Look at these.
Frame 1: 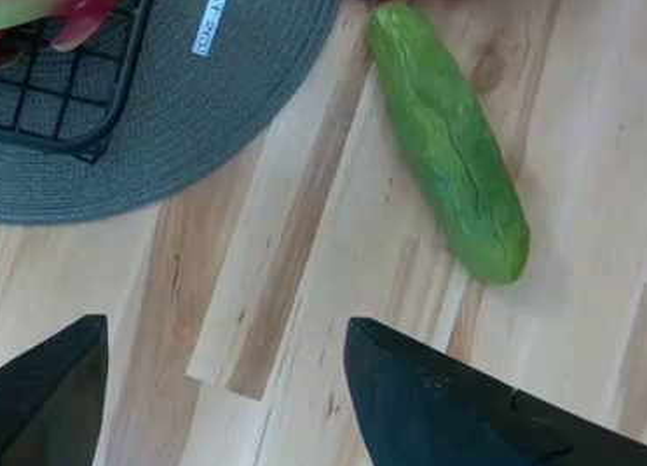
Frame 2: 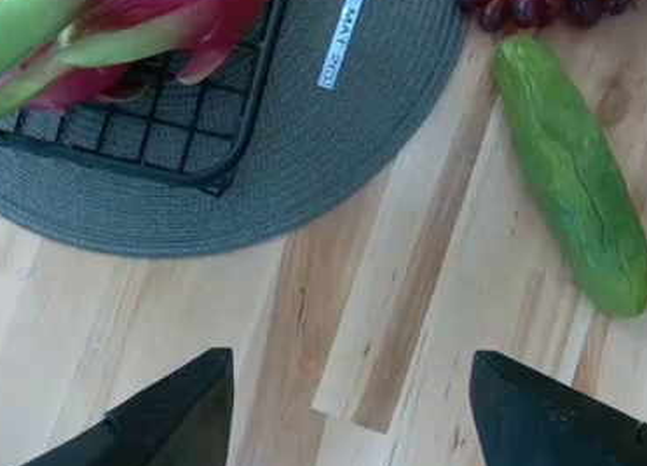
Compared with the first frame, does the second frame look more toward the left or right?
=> Left.
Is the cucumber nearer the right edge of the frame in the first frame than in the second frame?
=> No.
